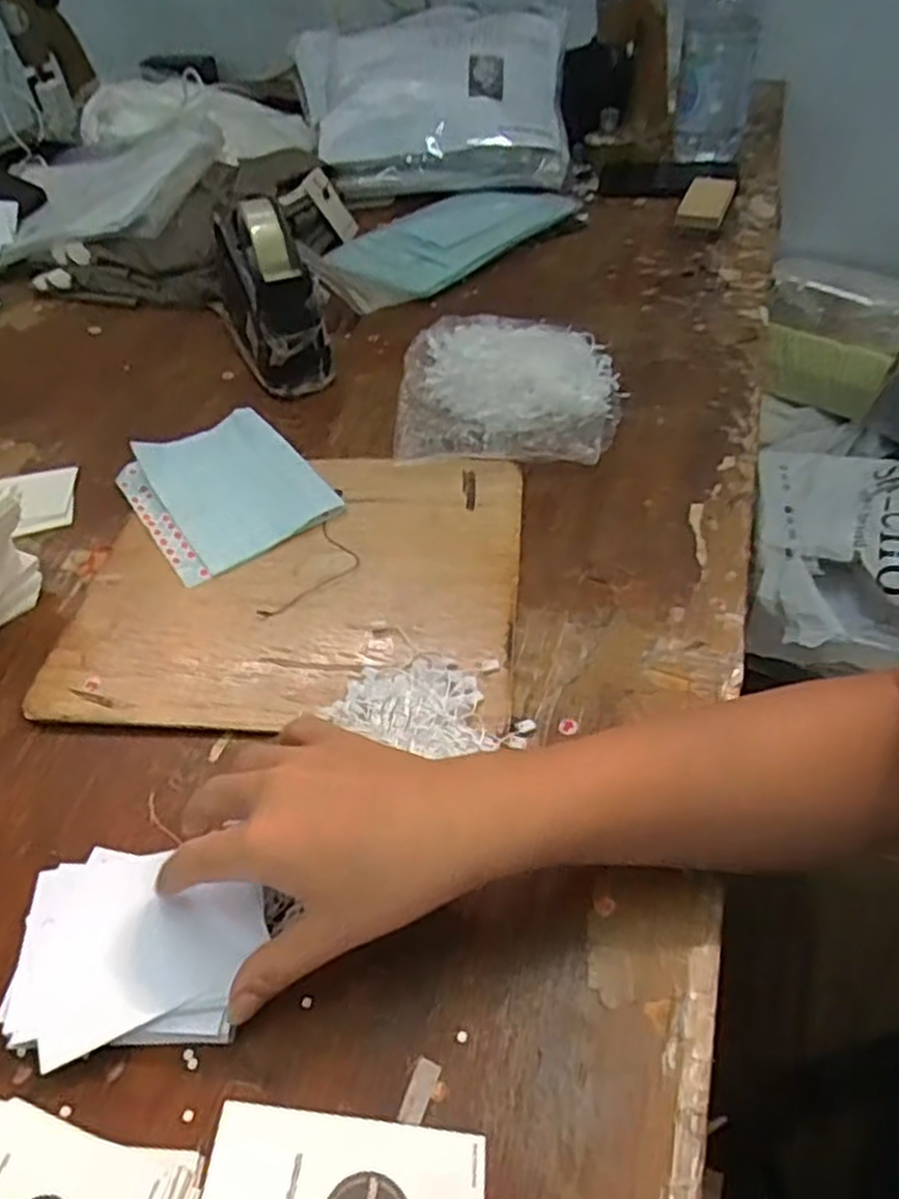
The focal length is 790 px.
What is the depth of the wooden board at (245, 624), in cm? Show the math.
Endpoints: (24, 697), (510, 697)
Actual span ~ 32.3 cm
Span in the image = 510 - 24 = 486 px
Depth = focal length * actual span / span in the image = 790 * 32.3 / 486 = 52.5 cm
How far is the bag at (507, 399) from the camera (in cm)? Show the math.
Endpoints: (399, 388), (621, 396)
Actual span ~ 17.8 cm
Span in the image = sqrt((621 - 399)**2 + (396 - 388)**2) = 222 px
Depth = focal length * actual span / span in the image = 790 * 17.8 / 222 = 63.3 cm
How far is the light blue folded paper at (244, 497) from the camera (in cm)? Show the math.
Endpoints: (142, 524), (290, 443)
Actual span ~ 12.6 cm
Span in the image = sqrt((290 - 142)**2 + (524 - 443)**2) = 169 px
Depth = focal length * actual span / span in the image = 790 * 12.6 / 169 = 58.9 cm
